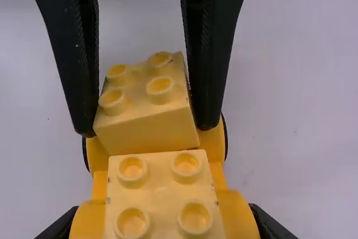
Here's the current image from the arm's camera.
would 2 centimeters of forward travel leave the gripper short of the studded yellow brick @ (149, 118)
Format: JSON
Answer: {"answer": false}
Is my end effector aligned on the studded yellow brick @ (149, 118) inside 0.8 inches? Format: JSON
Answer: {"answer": false}
